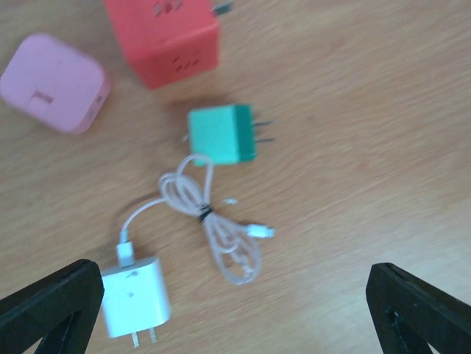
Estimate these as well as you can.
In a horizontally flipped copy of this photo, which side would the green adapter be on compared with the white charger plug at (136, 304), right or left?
left

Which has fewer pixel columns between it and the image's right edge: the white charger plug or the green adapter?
the green adapter

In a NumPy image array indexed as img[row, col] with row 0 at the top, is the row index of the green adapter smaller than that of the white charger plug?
yes

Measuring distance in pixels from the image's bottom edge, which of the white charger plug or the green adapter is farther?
the green adapter

